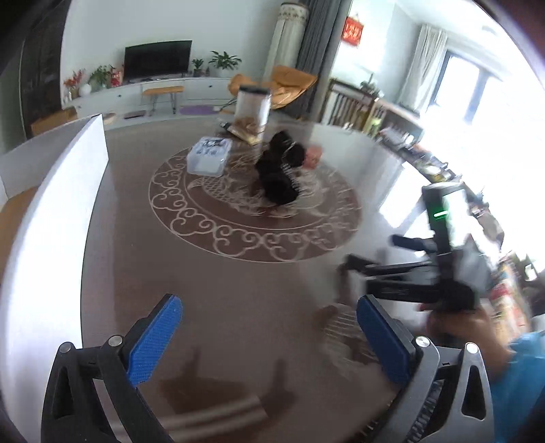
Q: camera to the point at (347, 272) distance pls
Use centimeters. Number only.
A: 24.0
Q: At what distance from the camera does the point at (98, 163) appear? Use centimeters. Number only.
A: 25.8
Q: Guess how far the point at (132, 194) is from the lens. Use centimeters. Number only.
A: 25.8
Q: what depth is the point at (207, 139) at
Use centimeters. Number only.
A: 34.6
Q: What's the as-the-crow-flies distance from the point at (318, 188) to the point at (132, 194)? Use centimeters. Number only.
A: 30.3
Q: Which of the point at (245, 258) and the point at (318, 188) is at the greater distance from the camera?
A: point at (318, 188)
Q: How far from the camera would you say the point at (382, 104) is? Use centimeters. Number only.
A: 155.6
